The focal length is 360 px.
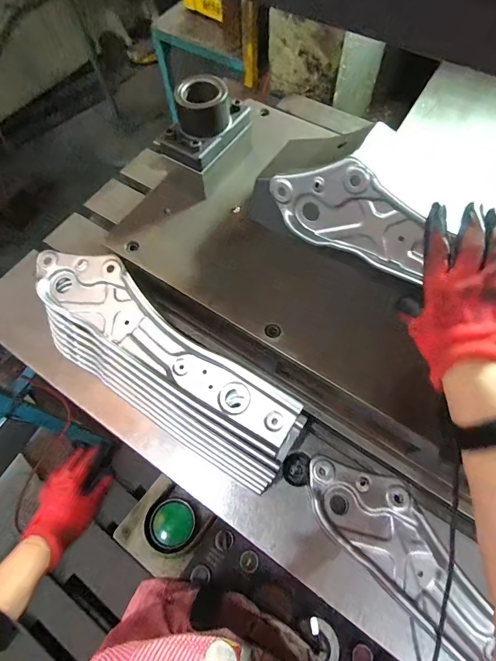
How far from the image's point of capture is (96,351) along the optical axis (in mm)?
533

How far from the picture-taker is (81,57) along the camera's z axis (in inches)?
87.48

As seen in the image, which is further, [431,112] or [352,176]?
[431,112]

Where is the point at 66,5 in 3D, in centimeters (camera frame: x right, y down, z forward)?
(-98.9, -177.1, 197.6)

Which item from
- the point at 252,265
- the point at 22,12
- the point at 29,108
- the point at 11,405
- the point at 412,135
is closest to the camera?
the point at 252,265

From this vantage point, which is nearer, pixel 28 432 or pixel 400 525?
pixel 400 525

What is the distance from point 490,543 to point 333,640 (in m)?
0.393

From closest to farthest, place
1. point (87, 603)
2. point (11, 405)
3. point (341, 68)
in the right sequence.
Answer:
1. point (341, 68)
2. point (11, 405)
3. point (87, 603)

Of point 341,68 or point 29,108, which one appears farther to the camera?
point 29,108

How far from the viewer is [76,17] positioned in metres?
2.081

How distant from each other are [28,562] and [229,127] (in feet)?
2.006

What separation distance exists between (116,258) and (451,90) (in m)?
1.015

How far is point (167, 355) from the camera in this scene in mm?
495

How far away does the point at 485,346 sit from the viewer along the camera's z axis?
1.018 feet

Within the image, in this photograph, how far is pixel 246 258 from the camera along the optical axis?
22.05 inches

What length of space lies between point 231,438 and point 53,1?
8.540 ft

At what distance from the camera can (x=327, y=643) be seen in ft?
1.741

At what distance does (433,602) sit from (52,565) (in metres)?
0.466

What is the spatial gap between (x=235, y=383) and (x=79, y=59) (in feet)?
8.633

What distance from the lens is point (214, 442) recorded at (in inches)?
19.98

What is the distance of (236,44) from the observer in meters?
1.049

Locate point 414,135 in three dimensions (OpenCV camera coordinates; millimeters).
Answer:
(444, -518, 965)

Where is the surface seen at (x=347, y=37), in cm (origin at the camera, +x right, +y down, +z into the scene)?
(19.8, -58.4, 72.4)
